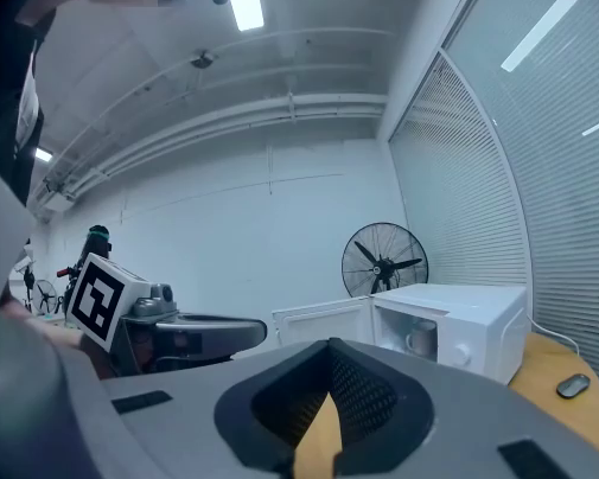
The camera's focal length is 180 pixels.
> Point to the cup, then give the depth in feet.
(421, 337), 1.4 ft
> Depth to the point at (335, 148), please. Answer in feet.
6.6
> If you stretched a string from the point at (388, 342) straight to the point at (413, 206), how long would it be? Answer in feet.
4.2
